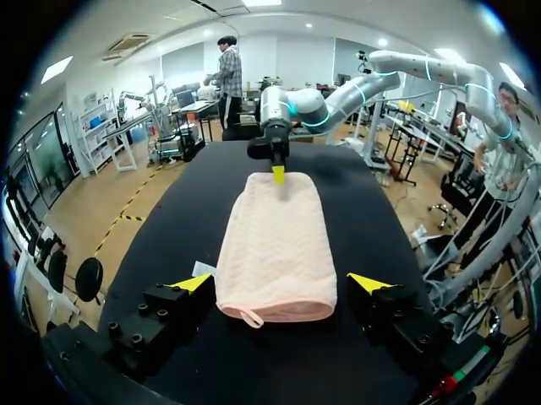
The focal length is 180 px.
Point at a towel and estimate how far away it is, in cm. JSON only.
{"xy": [275, 245], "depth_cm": 31.0}
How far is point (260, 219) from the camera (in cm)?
35.7
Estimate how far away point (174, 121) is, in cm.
215.8
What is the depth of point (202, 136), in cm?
242.2
